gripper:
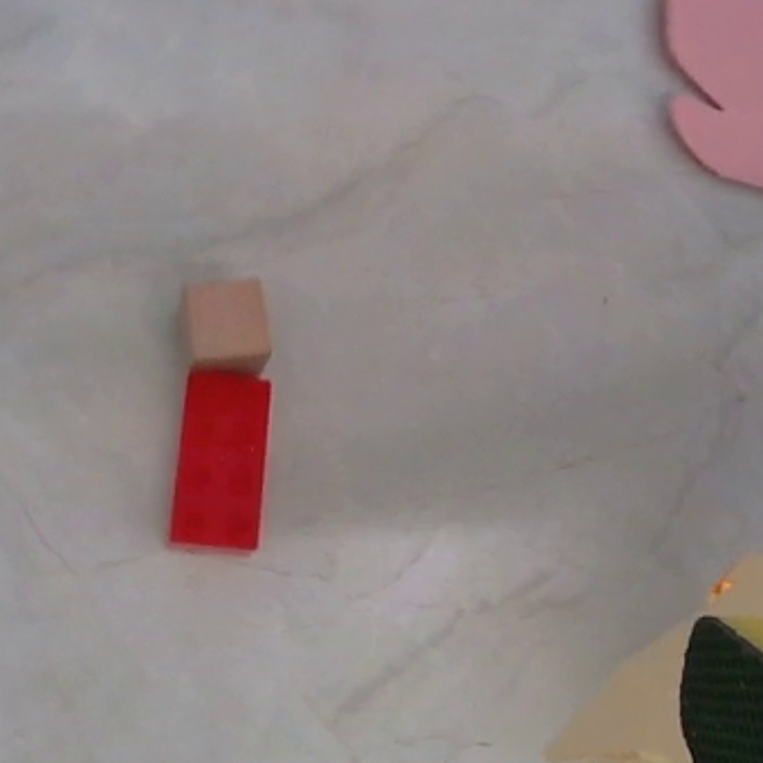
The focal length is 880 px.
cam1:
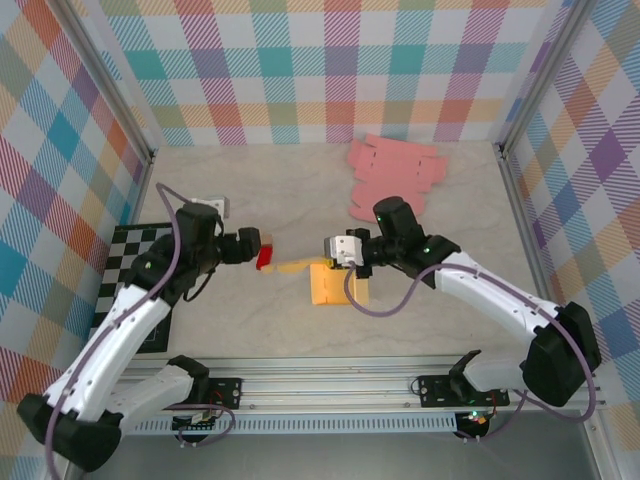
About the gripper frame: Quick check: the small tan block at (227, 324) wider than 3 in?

nope

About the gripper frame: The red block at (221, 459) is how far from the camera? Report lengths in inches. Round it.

12

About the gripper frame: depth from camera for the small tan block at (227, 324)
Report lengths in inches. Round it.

13

